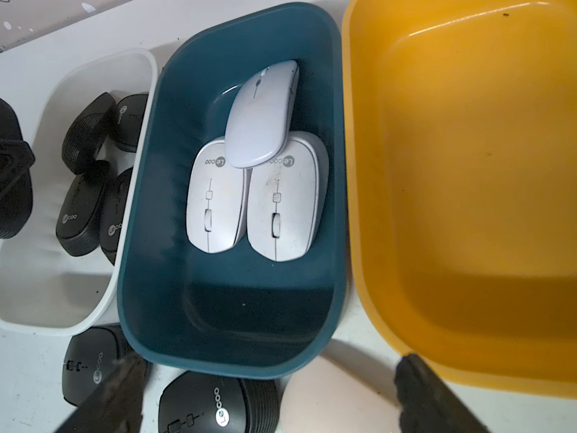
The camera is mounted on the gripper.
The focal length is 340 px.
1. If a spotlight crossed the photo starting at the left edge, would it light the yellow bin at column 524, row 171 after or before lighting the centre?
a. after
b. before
a
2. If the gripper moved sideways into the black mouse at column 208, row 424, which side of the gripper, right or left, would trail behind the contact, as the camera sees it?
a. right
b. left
a
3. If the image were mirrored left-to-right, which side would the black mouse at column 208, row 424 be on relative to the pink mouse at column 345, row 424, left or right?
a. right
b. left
a
